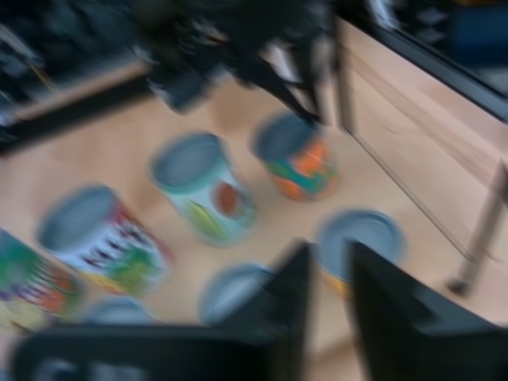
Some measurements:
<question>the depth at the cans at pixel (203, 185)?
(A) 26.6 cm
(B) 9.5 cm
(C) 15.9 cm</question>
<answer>(A)</answer>
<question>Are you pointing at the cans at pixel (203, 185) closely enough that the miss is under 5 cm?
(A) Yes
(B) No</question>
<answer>(B)</answer>
